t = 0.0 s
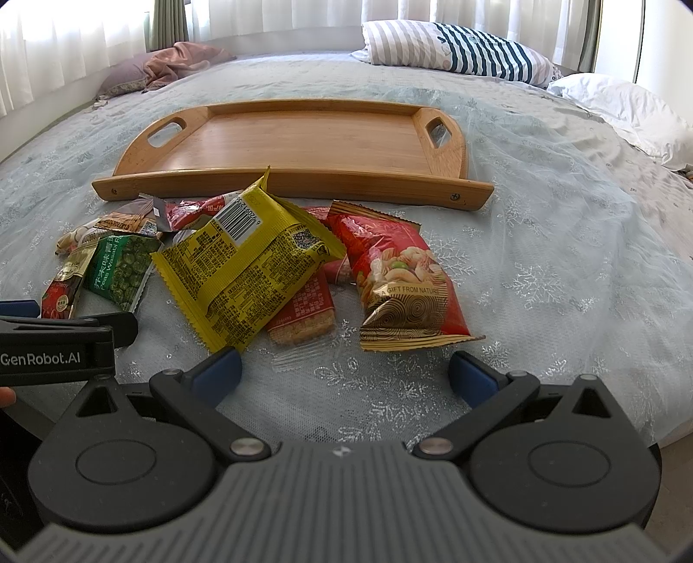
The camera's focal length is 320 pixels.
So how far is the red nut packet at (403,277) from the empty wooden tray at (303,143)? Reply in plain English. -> Looks like 0.246 m.
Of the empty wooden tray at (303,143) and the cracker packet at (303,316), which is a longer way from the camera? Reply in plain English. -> Looks like the empty wooden tray.
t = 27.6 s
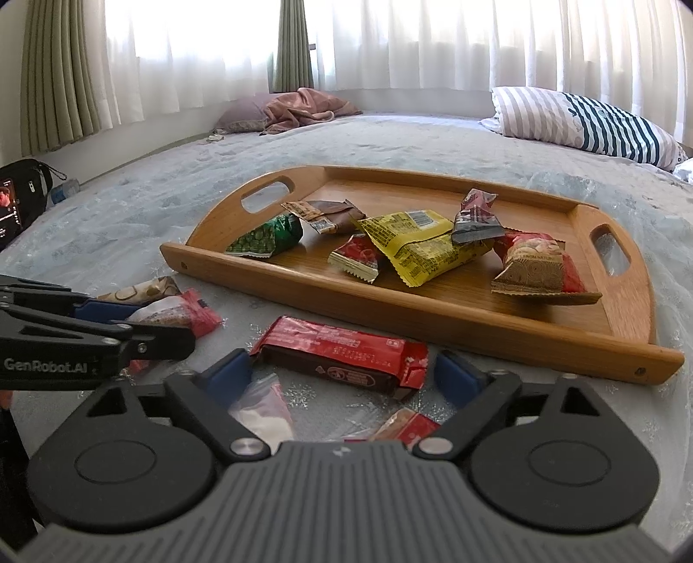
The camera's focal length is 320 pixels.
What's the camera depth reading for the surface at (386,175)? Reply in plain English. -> The camera is 0.383 m from the surface at (386,175).
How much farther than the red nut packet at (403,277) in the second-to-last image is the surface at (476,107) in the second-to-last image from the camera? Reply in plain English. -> 0.271 m behind.
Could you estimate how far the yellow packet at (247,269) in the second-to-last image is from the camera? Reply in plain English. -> 0.154 m or so.
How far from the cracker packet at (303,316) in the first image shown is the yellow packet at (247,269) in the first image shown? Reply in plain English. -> 0.036 m or so.
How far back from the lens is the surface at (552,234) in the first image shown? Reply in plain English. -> Somewhere near 0.222 m.
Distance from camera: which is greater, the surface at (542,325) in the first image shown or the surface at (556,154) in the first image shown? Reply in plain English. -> The surface at (556,154) in the first image shown is further.
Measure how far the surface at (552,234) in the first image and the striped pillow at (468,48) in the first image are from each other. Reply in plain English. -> Around 1.217 m, point to point.
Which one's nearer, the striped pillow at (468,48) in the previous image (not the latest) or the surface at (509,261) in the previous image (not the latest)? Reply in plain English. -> Going with the surface at (509,261) in the previous image (not the latest).
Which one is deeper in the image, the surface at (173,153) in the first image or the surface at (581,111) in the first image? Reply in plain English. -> The more distant is the surface at (581,111) in the first image.
